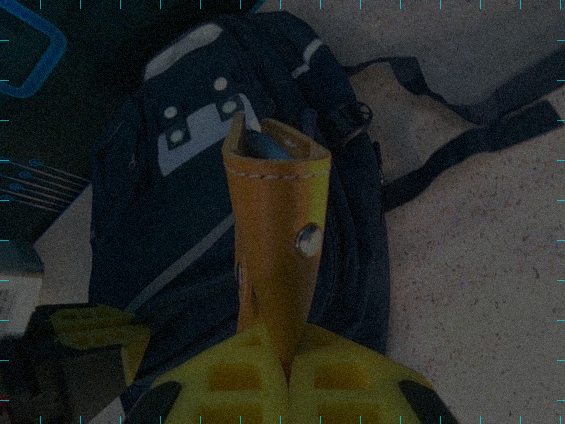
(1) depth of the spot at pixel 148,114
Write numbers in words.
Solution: Thirty-eight centimetres
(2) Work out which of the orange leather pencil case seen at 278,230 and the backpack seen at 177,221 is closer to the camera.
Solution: The orange leather pencil case
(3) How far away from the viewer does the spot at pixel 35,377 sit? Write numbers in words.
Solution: Nineteen centimetres
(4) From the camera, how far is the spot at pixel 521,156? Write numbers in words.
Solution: Twenty-five centimetres
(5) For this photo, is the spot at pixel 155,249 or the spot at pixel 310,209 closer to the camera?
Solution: The spot at pixel 310,209
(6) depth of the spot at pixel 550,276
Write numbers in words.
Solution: Twenty-three centimetres
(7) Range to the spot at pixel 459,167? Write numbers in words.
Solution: Twenty-seven centimetres
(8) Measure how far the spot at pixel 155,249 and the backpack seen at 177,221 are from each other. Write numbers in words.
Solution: Three centimetres
